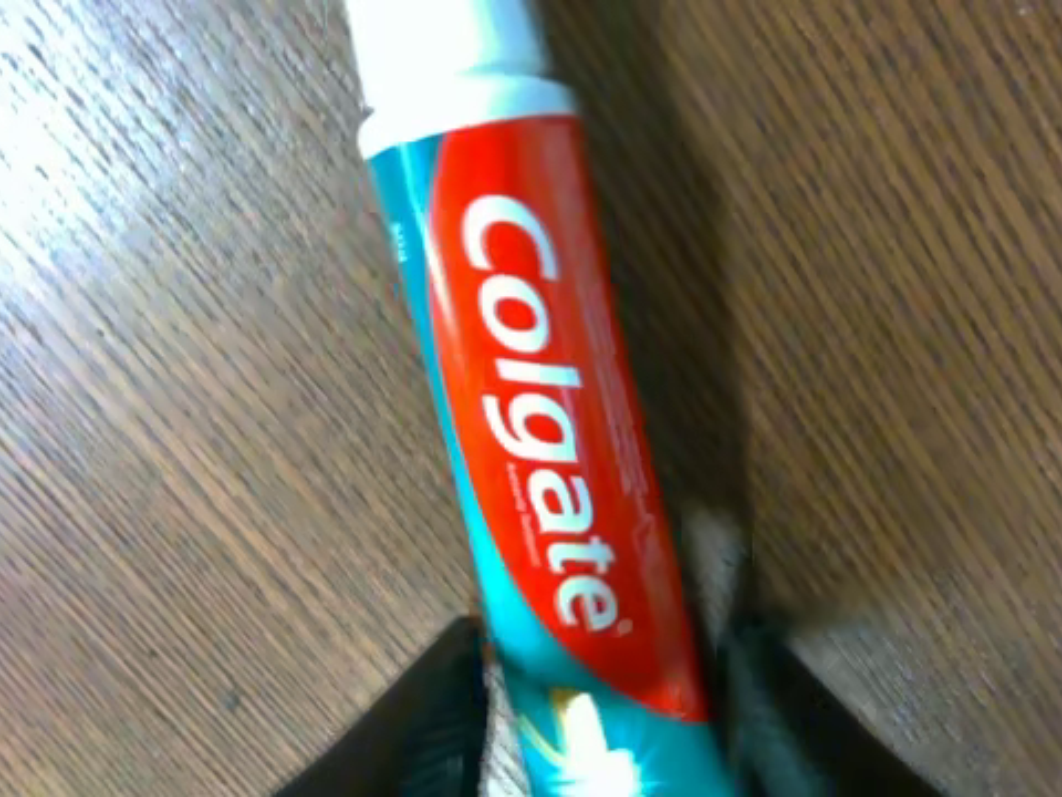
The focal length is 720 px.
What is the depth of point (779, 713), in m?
0.07
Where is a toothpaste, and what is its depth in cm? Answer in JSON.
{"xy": [470, 131], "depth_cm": 7.0}
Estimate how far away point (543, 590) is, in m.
0.08
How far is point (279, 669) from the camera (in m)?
0.10
